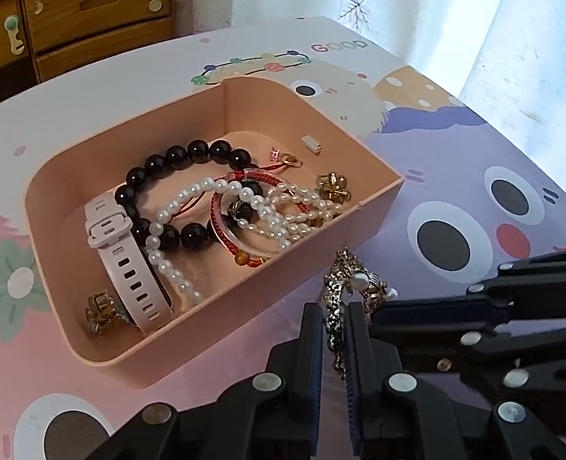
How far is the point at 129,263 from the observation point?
0.128 meters

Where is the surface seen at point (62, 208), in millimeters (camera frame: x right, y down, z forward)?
(-136, -13, 187)

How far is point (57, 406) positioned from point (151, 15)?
796 mm

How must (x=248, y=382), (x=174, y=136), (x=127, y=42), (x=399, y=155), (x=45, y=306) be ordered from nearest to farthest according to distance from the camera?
(x=248, y=382)
(x=45, y=306)
(x=174, y=136)
(x=399, y=155)
(x=127, y=42)

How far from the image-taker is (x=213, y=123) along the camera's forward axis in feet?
0.783

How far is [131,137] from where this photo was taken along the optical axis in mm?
199

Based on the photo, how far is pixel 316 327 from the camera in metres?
0.107

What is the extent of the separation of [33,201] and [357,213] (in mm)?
172

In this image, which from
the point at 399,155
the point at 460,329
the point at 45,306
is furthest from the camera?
the point at 399,155

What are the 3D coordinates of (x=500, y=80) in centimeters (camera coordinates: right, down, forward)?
(21.6, -15.4, 28.5)

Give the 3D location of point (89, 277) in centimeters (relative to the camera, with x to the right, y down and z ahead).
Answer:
(-10.8, 2.6, 17.3)

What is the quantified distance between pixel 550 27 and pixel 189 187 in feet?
1.064

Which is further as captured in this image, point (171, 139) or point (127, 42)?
point (127, 42)

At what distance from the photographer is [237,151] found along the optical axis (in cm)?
22.5

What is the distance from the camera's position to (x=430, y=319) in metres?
0.125

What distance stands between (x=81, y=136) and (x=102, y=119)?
25mm

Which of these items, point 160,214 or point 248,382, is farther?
point 160,214

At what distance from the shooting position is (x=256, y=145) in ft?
0.827

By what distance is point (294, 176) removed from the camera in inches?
9.32

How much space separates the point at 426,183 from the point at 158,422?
243mm

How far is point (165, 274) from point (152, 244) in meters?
0.017

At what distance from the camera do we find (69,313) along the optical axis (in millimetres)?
135

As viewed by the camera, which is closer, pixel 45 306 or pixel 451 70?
pixel 45 306
